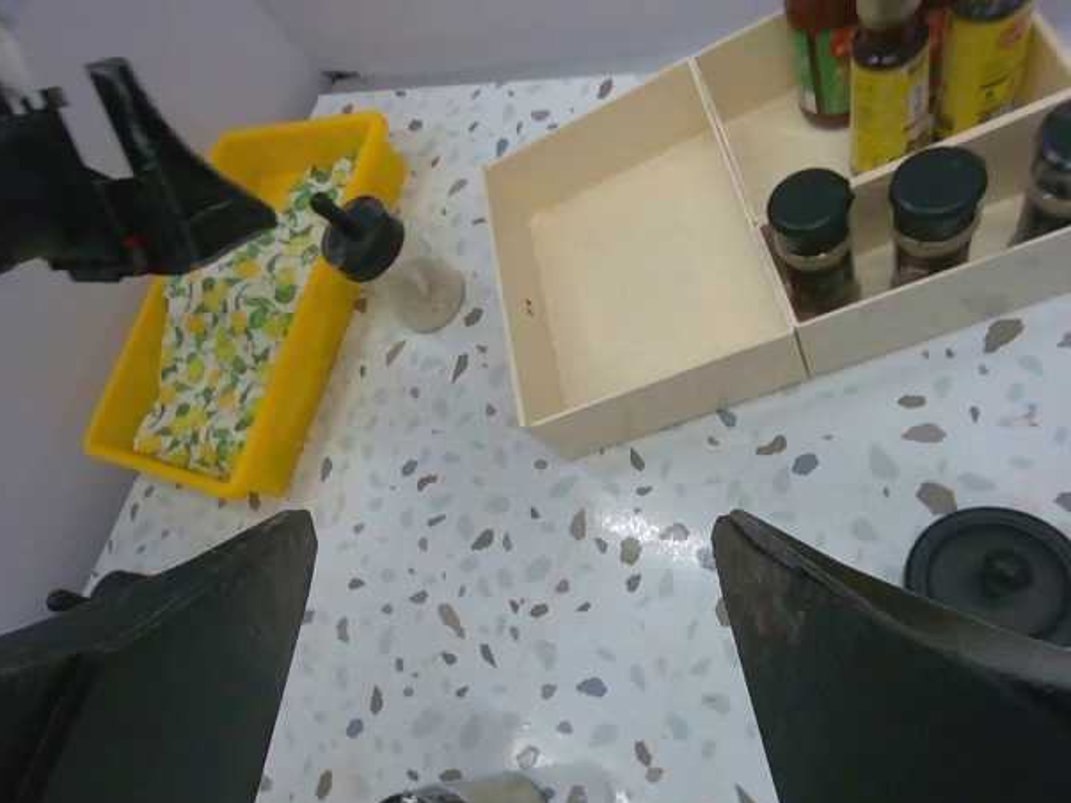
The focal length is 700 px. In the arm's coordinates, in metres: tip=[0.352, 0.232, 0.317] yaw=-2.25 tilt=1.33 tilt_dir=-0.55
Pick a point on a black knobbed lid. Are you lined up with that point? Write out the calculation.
Black knobbed lid: pixel (993, 564)
Where the gripper would land if lowered straight down: (770, 663)
Offset right in the image ≈ 0.102 m
Offset up in the image ≈ 0.013 m
Image right, in the arm's axes = (cos(yaw), sin(yaw)) = (cos(-2.25), sin(-2.25)) = (-0.628, -0.778)
Image up, in the arm's axes = (-sin(yaw), cos(yaw)) = (0.778, -0.628)
Move = offset right * image right + offset up * image up = 0.102 * (-0.628, -0.778) + 0.013 * (0.778, -0.628) = (-0.054, -0.088) m
Goal = tip + move = (0.352, 0.232) + (-0.054, -0.088) = (0.298, 0.144) m
Distance to move = sqrt((-0.054)^2 + (-0.088)^2) = 0.103 m
Lined up (within 0.02 m)? 0.103 >= 0.02, so no
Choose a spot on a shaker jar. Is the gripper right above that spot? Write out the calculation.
Shaker jar: pixel (938, 187)
Where the gripper would land if lowered straight down: (770, 663)
Offset right in the image ≈ 0.125 m
Offset up in the image ≈ 0.196 m
Image right, in the arm's axes = (cos(yaw), sin(yaw)) = (cos(-2.25), sin(-2.25)) = (-0.628, -0.778)
Image up, in the arm's axes = (-sin(yaw), cos(yaw)) = (0.778, -0.628)
Move = offset right * image right + offset up * image up = 0.125 * (-0.628, -0.778) + 0.196 * (0.778, -0.628) = (0.074, -0.220) m
Goal = tip + move = (0.352, 0.232) + (0.074, -0.220) = (0.426, 0.012) m
Distance to move = sqrt(0.074^2 + (-0.220)^2) = 0.232 m
Lined up (within 0.02 m)? 0.232 >= 0.02, so no
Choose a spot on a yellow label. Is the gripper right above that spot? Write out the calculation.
Yellow label: pixel (986, 52)
Where the gripper would land if lowered straight down: (770, 663)
Offset right in the image ≈ 0.167 m
Offset up in the image ≈ 0.287 m
Image right, in the arm's axes = (cos(yaw), sin(yaw)) = (cos(-2.25), sin(-2.25)) = (-0.628, -0.778)
Image up, in the arm's axes = (-sin(yaw), cos(yaw)) = (0.778, -0.628)
Move = offset right * image right + offset up * image up = 0.167 * (-0.628, -0.778) + 0.287 * (0.778, -0.628) = (0.118, -0.310) m
Goal = tip + move = (0.352, 0.232) + (0.118, -0.310) = (0.470, -0.078) m
Distance to move = sqrt(0.118^2 + (-0.310)^2) = 0.332 m
Lined up (within 0.02 m)? 0.332 >= 0.02, so no
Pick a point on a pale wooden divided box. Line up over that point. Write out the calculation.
Pale wooden divided box: pixel (650, 318)
Where the gripper would land if lowered straight down: (770, 663)
Offset right in the image ≈ -0.047 m
Offset up in the image ≈ 0.236 m
Image right, in the arm's axes = (cos(yaw), sin(yaw)) = (cos(-2.25), sin(-2.25)) = (-0.628, -0.778)
Image up, in the arm's axes = (-sin(yaw), cos(yaw)) = (0.778, -0.628)
Move = offset right * image right + offset up * image up = -0.047 * (-0.628, -0.778) + 0.236 * (0.778, -0.628) = (0.213, -0.112) m
Goal = tip + move = (0.352, 0.232) + (0.213, -0.112) = (0.565, 0.120) m
Distance to move = sqrt(0.213^2 + (-0.112)^2) = 0.241 m
Lined up before the move (within 0.02 m)? 0.241 >= 0.02, so no
